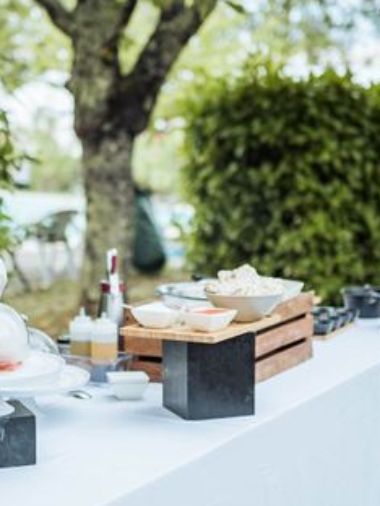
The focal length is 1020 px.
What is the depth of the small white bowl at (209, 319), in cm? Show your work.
Opposite edges: (183, 319), (234, 319)
True size: about 13.2 cm
Apparent size = 234 - 183 = 51 px
Distance = focal length * true size / apparent size = 1020 * 13.2 / 51 = 264.0 cm
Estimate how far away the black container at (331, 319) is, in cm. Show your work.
Opposite edges: (312, 315), (356, 315)
True size: about 16.5 cm
Apparent size = 356 - 312 = 44 px
Distance = focal length * true size / apparent size = 1020 * 16.5 / 44 = 382.5 cm
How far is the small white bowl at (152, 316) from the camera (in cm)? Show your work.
Opposite edges: (130, 312), (181, 312)
True size: about 13.4 cm
Apparent size = 181 - 130 = 51 px
Distance = focal length * true size / apparent size = 1020 * 13.4 / 51 = 268.0 cm
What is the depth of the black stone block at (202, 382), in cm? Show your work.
Opposite edges: (162, 376), (254, 376)
True size: about 23.7 cm
Apparent size = 254 - 162 = 92 px
Distance = focal length * true size / apparent size = 1020 * 23.7 / 92 = 262.8 cm
